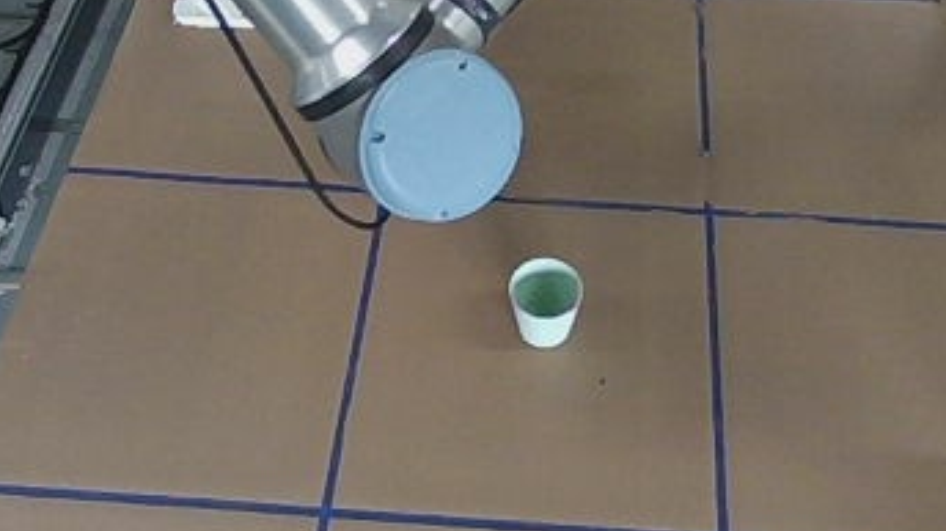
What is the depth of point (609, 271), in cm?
119.0
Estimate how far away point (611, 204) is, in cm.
123.8
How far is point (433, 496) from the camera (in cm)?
103.4
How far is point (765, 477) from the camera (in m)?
1.05
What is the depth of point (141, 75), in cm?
136.3
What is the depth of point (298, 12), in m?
0.65
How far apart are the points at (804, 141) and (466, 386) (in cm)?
55.0
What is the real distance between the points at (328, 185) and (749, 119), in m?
0.55
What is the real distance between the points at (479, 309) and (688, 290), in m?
0.24
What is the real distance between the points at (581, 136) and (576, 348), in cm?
30.9
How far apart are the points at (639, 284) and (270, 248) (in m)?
0.44
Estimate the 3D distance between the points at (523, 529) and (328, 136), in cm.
50.4
